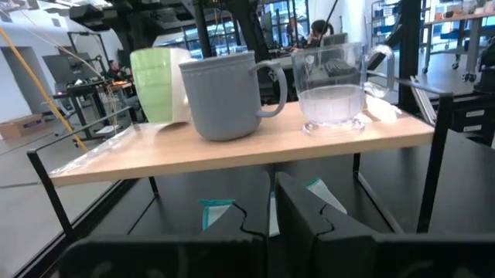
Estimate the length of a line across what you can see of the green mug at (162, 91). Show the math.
Physical size ≈ 10.1 cm
Edge pixels: (162, 47), (162, 122)
Size in the image = 122 - 47 = 75 px
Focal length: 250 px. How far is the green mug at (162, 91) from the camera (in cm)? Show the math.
Distance = focal length · physical size / size in the image = 250 · 10.1 / 75 = 33.7 cm
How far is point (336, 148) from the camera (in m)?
0.24
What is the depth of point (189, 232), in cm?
37.2
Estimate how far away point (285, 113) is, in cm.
34.8
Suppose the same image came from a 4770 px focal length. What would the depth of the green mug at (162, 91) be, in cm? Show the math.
Distance = focal length · physical size / size in the image = 4770 · 10.1 / 75 = 642.4 cm
